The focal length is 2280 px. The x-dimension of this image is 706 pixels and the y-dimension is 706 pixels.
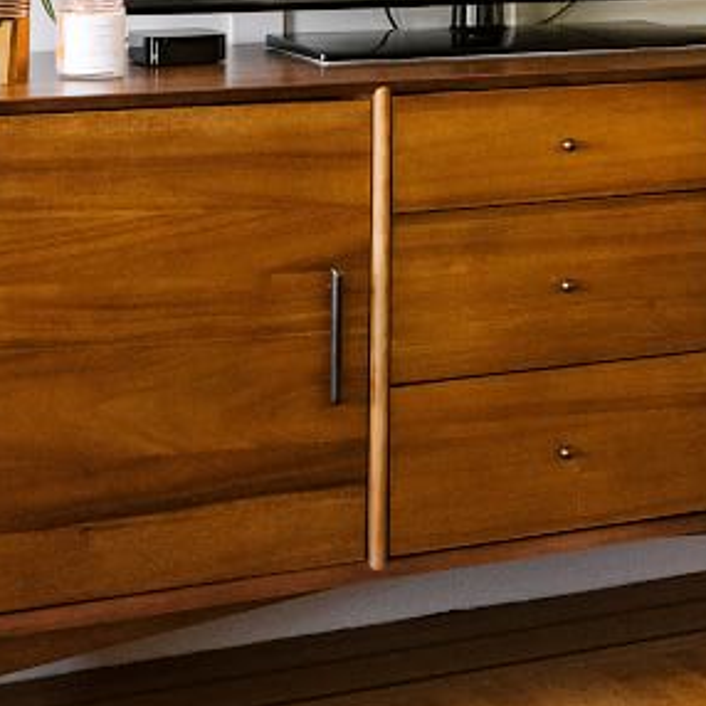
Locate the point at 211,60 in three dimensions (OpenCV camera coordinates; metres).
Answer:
(-0.18, -0.36, 2.81)

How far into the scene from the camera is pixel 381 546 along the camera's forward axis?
108 inches

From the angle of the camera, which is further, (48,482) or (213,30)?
(213,30)

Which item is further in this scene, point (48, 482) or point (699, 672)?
point (699, 672)

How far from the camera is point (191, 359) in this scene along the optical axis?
2.62 m

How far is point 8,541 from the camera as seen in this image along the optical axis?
2.58 metres

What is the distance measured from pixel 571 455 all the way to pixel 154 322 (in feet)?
1.87

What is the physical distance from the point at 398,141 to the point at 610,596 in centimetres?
100

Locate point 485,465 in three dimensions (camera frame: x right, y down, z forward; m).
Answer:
(0.16, 0.14, 2.78)

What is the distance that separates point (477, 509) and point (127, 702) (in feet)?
1.84

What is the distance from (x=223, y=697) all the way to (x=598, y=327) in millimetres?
705

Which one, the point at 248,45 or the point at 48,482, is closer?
the point at 48,482

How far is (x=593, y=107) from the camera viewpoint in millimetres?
2761

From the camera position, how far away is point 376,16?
10.5 ft

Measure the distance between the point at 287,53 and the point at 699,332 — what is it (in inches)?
25.0

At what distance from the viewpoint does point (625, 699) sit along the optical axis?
299cm

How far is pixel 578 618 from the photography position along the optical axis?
330 cm

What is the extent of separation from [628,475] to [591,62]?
520 millimetres

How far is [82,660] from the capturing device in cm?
311

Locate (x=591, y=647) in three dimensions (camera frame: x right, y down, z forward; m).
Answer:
(0.33, 0.41, 3.18)

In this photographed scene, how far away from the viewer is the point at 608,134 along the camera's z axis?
2.77 meters
